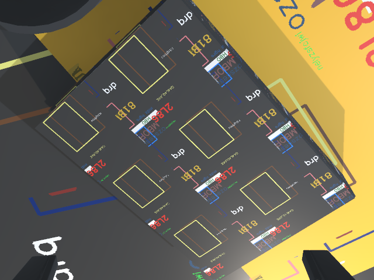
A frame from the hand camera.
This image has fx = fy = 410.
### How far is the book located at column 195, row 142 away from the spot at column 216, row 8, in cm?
8.2 centimeters

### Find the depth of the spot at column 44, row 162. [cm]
30.3 centimeters

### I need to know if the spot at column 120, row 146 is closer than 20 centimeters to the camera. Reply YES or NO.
NO

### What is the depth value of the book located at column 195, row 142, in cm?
25.9 centimeters

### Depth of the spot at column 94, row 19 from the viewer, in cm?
25.1 centimeters

